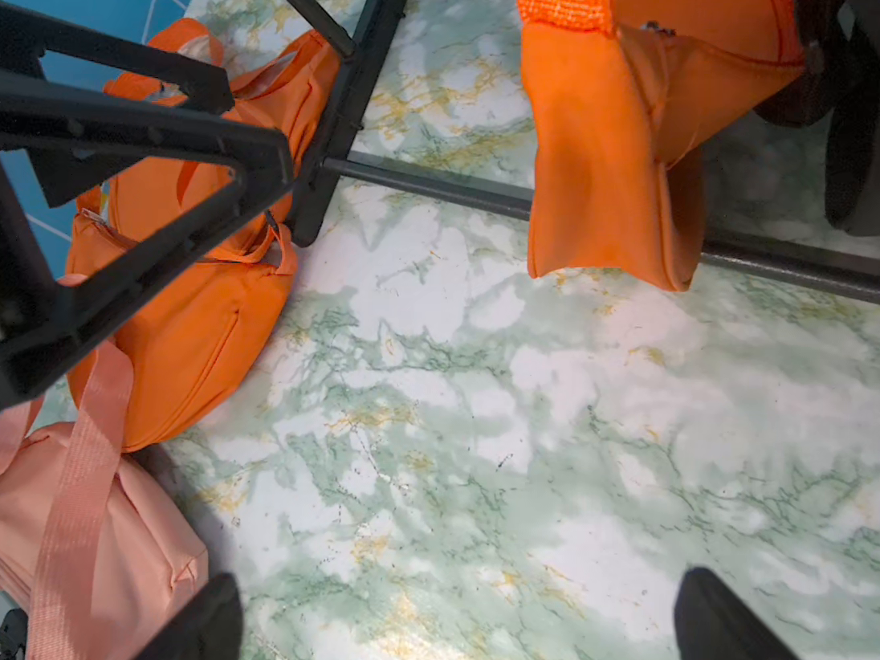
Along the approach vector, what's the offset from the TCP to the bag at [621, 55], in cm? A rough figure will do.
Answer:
13
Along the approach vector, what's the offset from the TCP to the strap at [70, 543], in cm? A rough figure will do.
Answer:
22
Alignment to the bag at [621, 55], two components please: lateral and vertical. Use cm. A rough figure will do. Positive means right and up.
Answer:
6, 7
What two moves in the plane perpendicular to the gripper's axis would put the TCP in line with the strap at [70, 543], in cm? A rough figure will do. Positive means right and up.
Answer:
-28, -25
